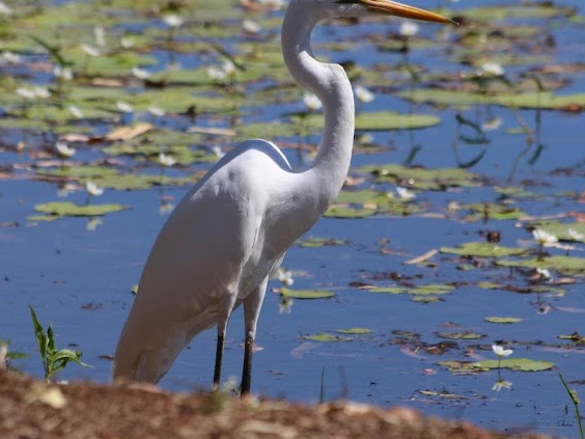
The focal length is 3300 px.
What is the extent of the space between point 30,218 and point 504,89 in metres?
4.09

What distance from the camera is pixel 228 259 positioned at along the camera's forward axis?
31.0ft

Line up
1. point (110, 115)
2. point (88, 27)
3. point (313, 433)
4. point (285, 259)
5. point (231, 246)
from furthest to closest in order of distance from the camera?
1. point (88, 27)
2. point (110, 115)
3. point (285, 259)
4. point (231, 246)
5. point (313, 433)

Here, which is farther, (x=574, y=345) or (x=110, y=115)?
(x=110, y=115)

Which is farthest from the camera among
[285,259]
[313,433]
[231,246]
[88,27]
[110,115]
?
[88,27]

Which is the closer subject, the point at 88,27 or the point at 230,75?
the point at 230,75

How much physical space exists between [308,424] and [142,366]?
3.68 m

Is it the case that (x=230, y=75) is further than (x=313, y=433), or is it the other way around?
(x=230, y=75)

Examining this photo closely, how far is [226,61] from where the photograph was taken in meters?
17.9

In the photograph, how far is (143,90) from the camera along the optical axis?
668 inches

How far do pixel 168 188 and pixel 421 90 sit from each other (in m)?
2.92

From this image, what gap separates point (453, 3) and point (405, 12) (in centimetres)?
1032

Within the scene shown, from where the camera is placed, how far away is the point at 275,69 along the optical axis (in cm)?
1759

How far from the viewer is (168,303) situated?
31.8 ft

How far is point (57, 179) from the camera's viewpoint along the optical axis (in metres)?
14.5

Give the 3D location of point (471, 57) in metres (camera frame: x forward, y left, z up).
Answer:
(18.28, -0.99, 0.90)

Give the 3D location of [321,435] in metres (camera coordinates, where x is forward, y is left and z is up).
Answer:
(6.19, -0.05, -0.40)

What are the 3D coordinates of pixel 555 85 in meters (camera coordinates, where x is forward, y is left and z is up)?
(16.89, -1.34, 0.68)

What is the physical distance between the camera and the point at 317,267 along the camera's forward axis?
12.5 metres

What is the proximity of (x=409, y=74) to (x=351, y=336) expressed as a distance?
6619 millimetres

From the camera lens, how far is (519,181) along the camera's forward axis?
46.5ft

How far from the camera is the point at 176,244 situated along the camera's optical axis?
9.65 metres

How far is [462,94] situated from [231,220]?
7396 mm
